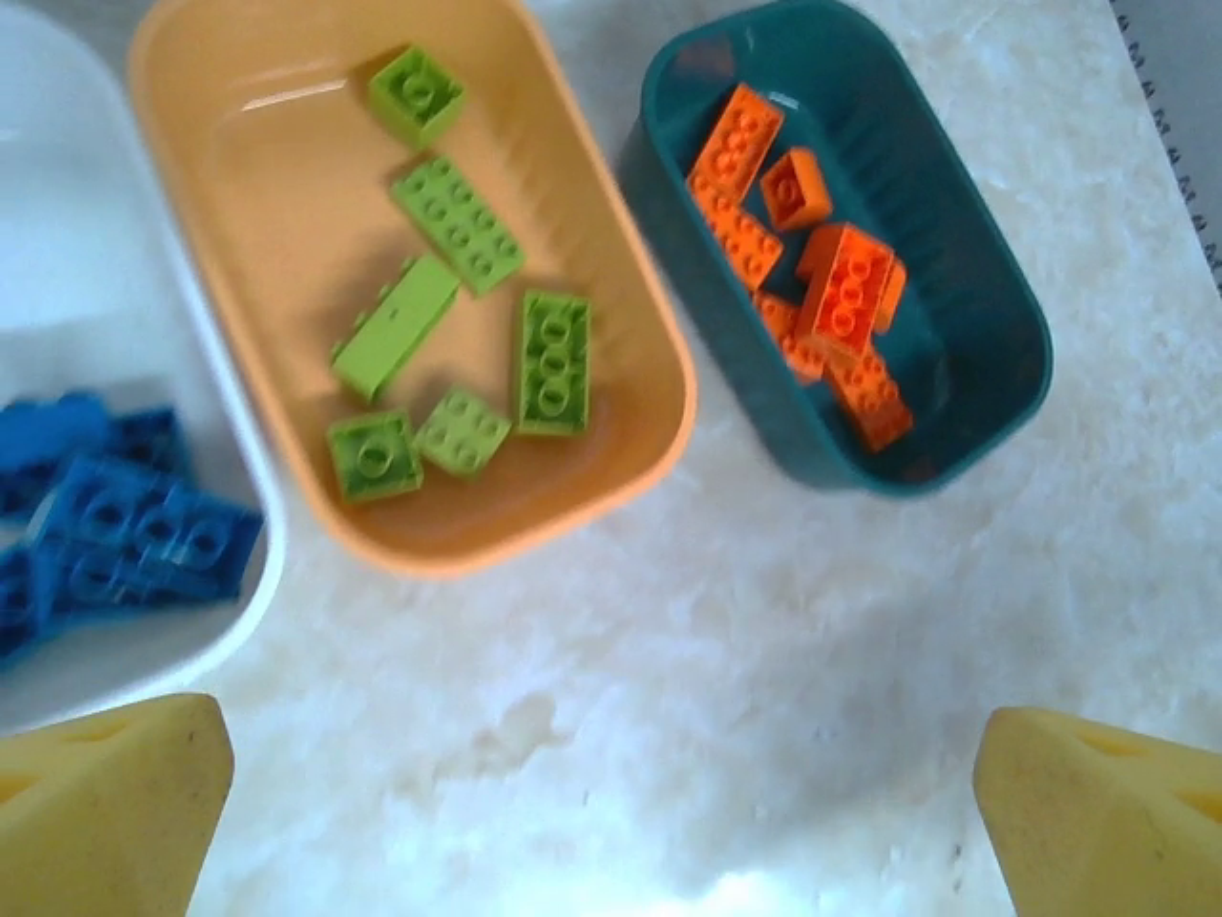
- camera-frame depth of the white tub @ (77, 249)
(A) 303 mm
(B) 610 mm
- (A)
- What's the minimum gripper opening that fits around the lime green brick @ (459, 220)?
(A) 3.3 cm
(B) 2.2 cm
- (A)
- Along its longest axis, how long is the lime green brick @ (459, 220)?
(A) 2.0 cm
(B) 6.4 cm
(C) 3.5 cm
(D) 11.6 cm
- (B)
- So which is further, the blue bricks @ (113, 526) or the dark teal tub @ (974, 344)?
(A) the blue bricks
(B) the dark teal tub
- (B)
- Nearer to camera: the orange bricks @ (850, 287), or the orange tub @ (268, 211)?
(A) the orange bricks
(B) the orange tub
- (B)
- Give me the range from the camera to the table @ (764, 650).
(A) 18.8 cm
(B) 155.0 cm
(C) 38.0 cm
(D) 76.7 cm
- (C)
